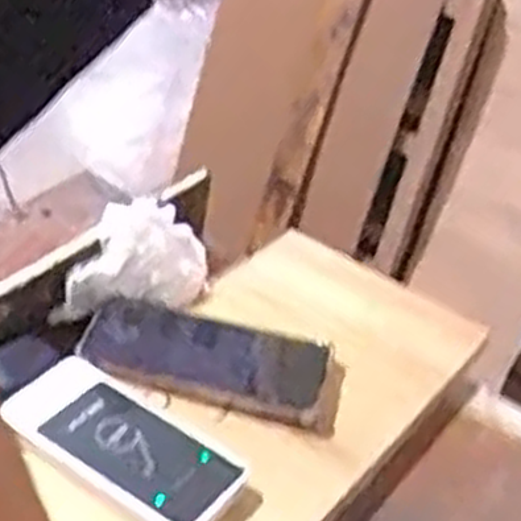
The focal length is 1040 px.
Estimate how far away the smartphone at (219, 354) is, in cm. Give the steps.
Edges: (84, 330), (322, 386)
Actual size parallel to the image plane ~ 17.2 cm
Apparent size = sqrt((322 - 84)**2 + (386 - 330)**2) = 244 px
Distance from the camera = focal length * actual size / apparent size = 1040 * 17.2 / 244 = 73.3 cm
